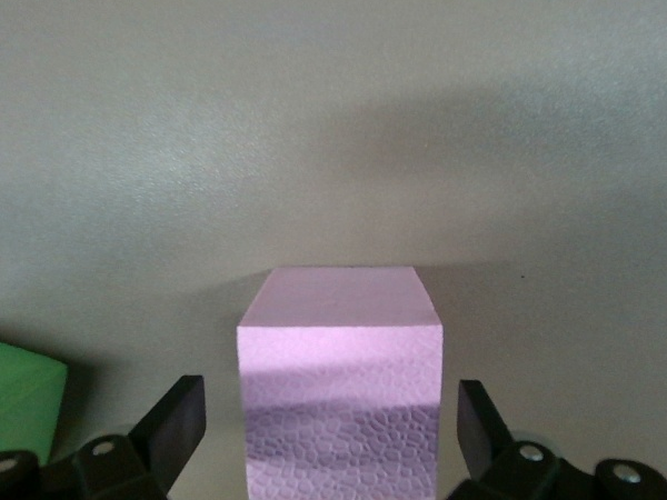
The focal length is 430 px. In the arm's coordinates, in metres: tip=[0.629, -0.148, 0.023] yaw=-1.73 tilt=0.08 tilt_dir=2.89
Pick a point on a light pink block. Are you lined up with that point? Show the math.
Light pink block: pixel (338, 378)
Going straight down, the gripper lands at: (332, 400)
Gap right in the image ~ 0.006 m
Gap up in the image ~ 0.028 m
Image right, in the arm's axes = (cos(yaw), sin(yaw)) = (cos(-1.73), sin(-1.73)) = (-0.159, -0.987)
Image up, in the arm's axes = (-sin(yaw), cos(yaw)) = (0.987, -0.159)
Move = gap right * image right + gap up * image up = 0.006 * (-0.159, -0.987) + 0.028 * (0.987, -0.159) = (0.027, -0.010) m
Goal = tip + move = (0.629, -0.148) + (0.027, -0.010) = (0.656, -0.158) m
Distance to move = sqrt(0.027**2 + (-0.010)**2) = 0.029 m
Lined up (within 0.02 m)? 0.029 >= 0.02, so no
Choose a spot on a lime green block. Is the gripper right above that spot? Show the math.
Lime green block: pixel (28, 393)
Going straight down, the gripper lands at: (332, 400)
Gap right in the image ~ -0.121 m
Gap up in the image ~ 0.002 m
Image right, in the arm's axes = (cos(yaw), sin(yaw)) = (cos(-1.73), sin(-1.73)) = (-0.159, -0.987)
Image up, in the arm's axes = (-sin(yaw), cos(yaw)) = (0.987, -0.159)
Move = gap right * image right + gap up * image up = -0.121 * (-0.159, -0.987) + 0.002 * (0.987, -0.159) = (0.021, 0.119) m
Goal = tip + move = (0.629, -0.148) + (0.021, 0.119) = (0.650, -0.029) m
Distance to move = sqrt(0.021**2 + 0.119**2) = 0.121 m
Lined up (within 0.02 m)? 0.121 >= 0.02, so no
